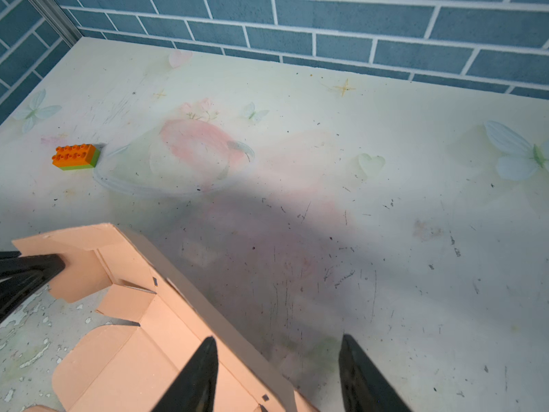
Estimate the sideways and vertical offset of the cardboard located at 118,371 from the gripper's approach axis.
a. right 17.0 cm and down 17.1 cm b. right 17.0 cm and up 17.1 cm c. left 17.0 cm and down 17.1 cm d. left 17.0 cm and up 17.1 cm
c
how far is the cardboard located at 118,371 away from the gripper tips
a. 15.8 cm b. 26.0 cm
b
